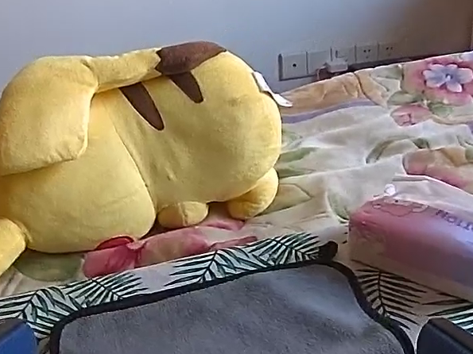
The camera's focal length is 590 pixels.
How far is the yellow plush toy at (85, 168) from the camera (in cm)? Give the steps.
Real span ≈ 22.7 cm
Endpoints: (51, 57), (107, 238)
Apparent span = √((107 - 51)² + (238 - 57)²) = 189 px
Depth = focal length · real span / apparent span = 590 · 22.7 / 189 = 70.9 cm
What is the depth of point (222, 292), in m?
0.58
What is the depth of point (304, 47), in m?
1.82
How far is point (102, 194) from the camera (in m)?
0.68
